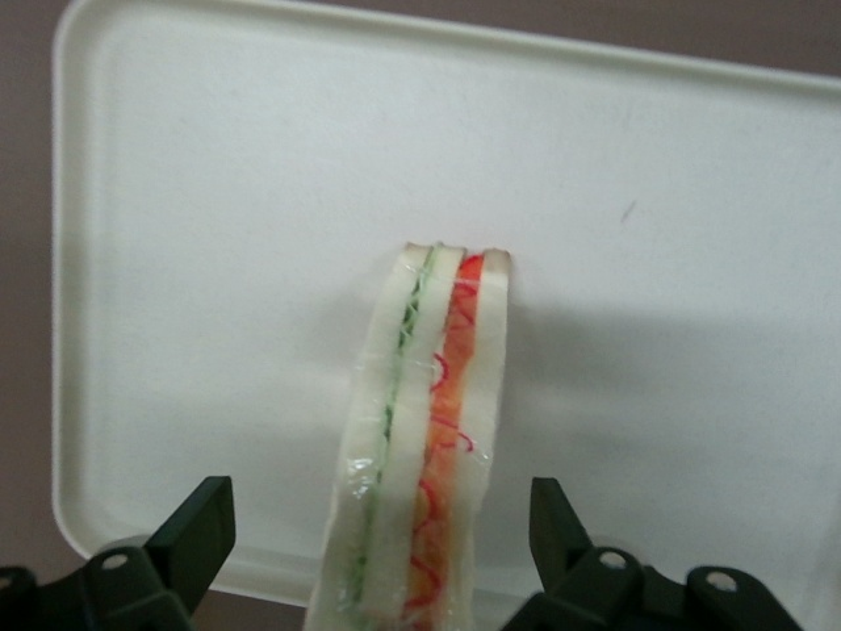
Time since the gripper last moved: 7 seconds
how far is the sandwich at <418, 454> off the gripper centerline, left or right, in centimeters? 1.0 cm right
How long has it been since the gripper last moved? It has been 7 seconds since the gripper last moved.
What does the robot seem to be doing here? It seems to be picking up or placing a wrapped sandwich on a pale tray.
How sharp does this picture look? Slightly blurry and soft.
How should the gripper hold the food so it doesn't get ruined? Grip it gently by its sides so the soft bread isn't squashed.
